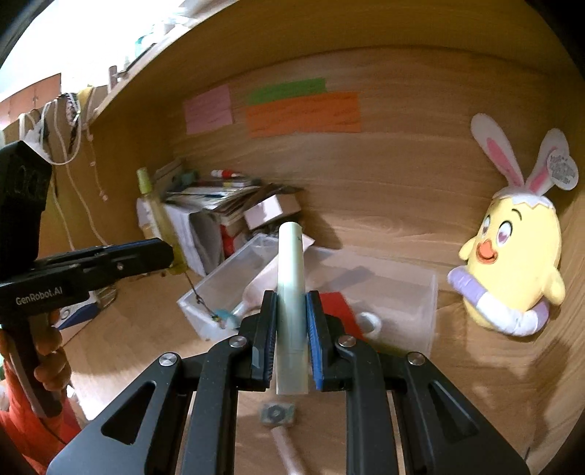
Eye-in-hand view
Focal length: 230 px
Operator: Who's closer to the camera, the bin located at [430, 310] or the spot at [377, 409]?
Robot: Going with the spot at [377, 409].
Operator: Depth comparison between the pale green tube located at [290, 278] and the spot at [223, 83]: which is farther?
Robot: The spot at [223, 83] is farther.
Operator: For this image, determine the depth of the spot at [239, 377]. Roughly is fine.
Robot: The spot at [239, 377] sits about 65 millimetres away.
